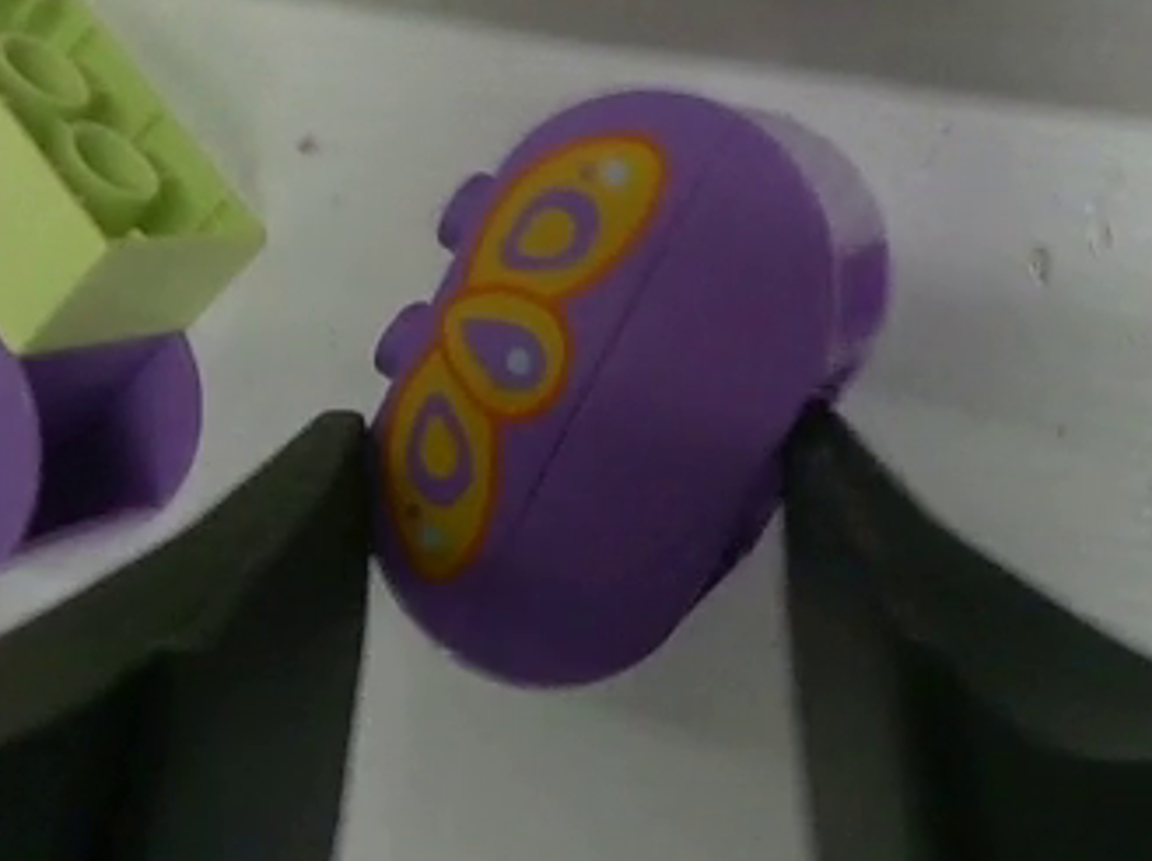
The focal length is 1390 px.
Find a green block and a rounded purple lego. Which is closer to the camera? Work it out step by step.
Green block: at (19, 134), depth ≈ 15.8 cm
Rounded purple lego: at (667, 281), depth ≈ 12.8 cm
Compare the depths: 12.8 < 15.8
Answer: rounded purple lego
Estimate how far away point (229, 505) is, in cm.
11.2
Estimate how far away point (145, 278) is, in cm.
16.7
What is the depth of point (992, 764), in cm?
5.4
